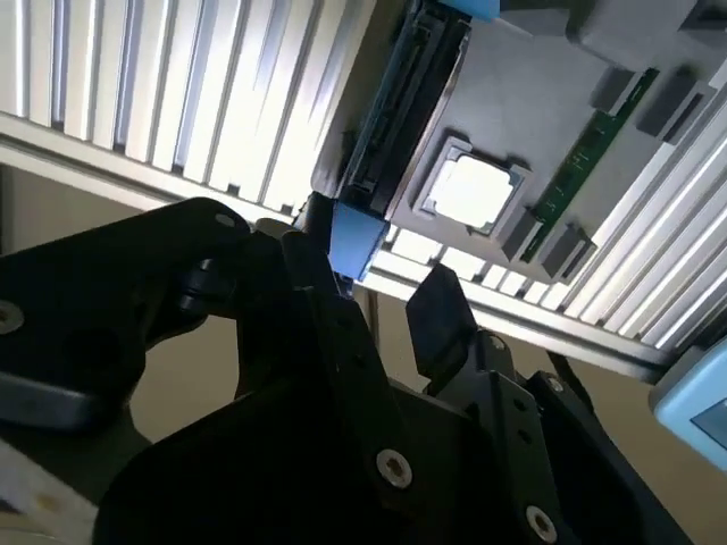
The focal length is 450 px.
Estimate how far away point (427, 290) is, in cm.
14.8
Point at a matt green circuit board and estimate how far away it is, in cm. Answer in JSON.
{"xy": [602, 130], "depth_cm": 27.7}
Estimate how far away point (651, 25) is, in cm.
14.2
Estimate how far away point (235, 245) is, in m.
0.102
